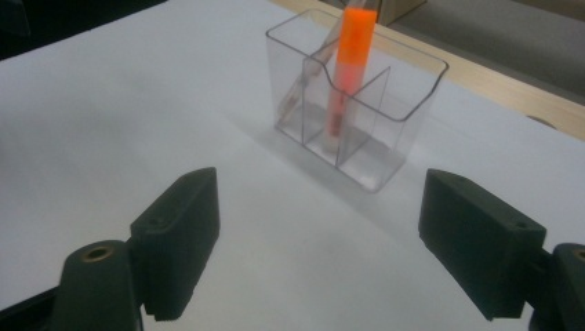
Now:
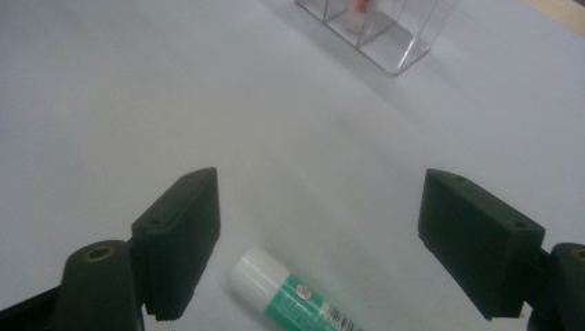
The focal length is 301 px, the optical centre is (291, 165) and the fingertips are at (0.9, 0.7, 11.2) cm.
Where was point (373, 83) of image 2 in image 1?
[355, 202]
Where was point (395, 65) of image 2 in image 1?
[375, 180]
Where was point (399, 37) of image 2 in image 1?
[376, 151]
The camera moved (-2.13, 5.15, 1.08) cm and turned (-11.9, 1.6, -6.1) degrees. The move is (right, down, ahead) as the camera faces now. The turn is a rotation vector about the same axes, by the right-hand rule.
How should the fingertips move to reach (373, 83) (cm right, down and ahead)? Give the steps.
Match in image 1: (355, 202)
Lens distortion: small
With the camera's turn undone = (355, 202) rotated by (11.9, -1.6, 6.1) degrees = (345, 145)
Shift in y = 145 - 83 = 62 px
Pixels from centre = 145 - 165 = -20 px
Depth = (focal length × move down - pixels from centre × move ahead) / shift = (301 × 5.15 - (-20) × 1.08) / 62 = (1550.15 - (-21.6)) / 62 = 1571.75 / 62 = 25.4 cm
Right of the camera = (x - centre x) × depth / focal length = (373 - 291) × 25.4 / 301 = 6.9 cm
Down from the camera = (y - centre y) × depth / focal length = (83 - 165) × 25.4 / 301 = -6.9 cm
Offset = (right, down, depth) - fingertips = (6.9, -6.9, 25.4) - (0.9, 0.7, 11.2) = (6.0, -7.6, 14.2) cm
Would the fingertips close on that exact spot? no
